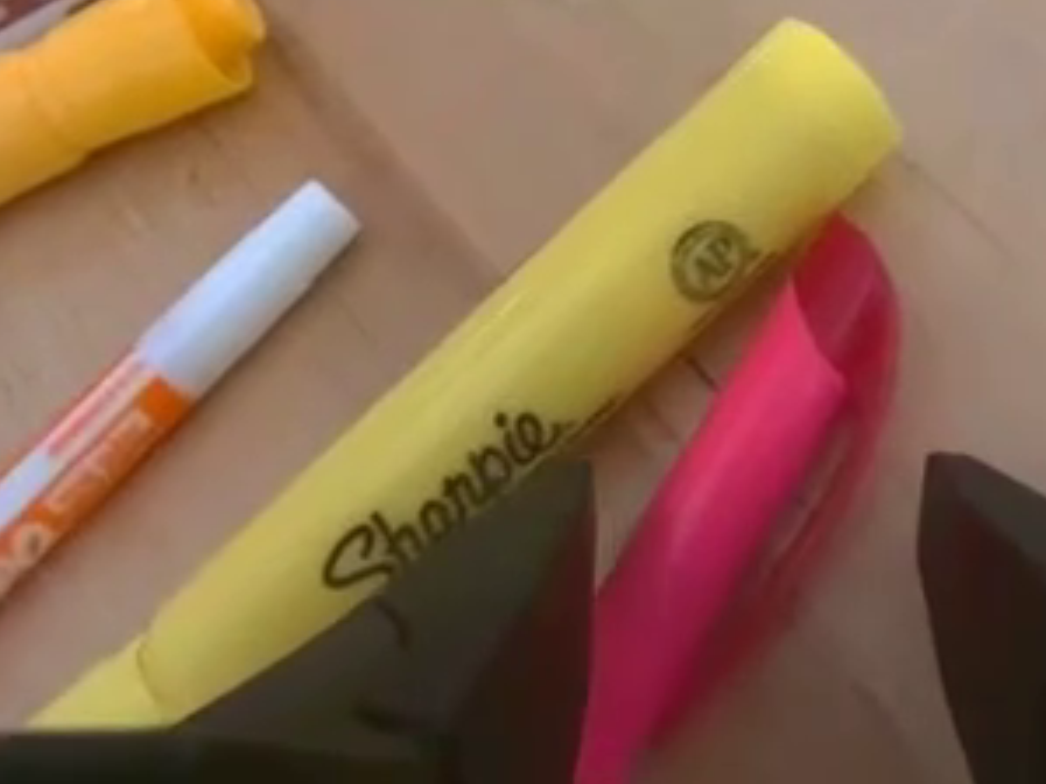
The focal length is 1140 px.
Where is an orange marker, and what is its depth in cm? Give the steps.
Pixel: (54, 488)
Endpoints: (25, 452), (86, 515)
Span in pixels = sqrt((86 - 25)^2 + (515 - 452)^2) = 88 px
Real span ≈ 1.0 cm
Distance from the camera = focal length * real span / span in pixels = 1140 * 1.0 / 88 = 13.0 cm
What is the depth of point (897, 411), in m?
0.117
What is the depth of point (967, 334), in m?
0.118
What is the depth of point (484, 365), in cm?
11.4
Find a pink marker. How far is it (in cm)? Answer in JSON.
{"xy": [690, 614], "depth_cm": 10.6}
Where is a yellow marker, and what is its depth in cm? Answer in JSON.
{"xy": [148, 57], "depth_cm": 14.2}
